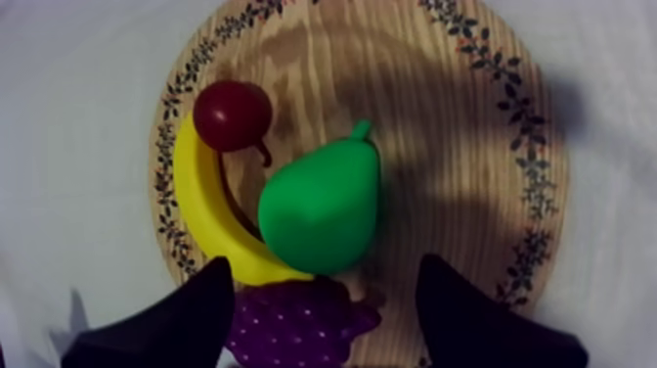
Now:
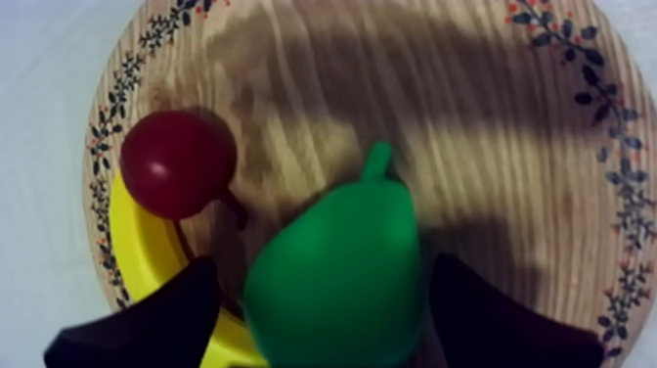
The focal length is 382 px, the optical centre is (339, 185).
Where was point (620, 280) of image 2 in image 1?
[525, 240]
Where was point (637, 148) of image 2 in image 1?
[542, 143]
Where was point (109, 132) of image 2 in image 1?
[181, 91]
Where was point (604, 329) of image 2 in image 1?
[512, 279]
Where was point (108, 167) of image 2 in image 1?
[176, 116]
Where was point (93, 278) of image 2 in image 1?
[143, 199]
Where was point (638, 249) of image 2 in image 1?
[540, 218]
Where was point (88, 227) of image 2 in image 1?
[150, 158]
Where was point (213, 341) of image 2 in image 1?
[232, 238]
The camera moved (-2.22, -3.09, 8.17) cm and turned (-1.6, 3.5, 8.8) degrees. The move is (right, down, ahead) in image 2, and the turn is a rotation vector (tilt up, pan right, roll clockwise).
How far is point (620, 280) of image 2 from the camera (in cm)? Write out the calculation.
Match in image 1: (525, 240)
Lens distortion: too large to triangulate
Estimated depth ≈ 12.8 cm
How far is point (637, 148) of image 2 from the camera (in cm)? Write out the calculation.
Match in image 1: (542, 143)
Lens distortion: too large to triangulate
Estimated depth ≈ 12.0 cm
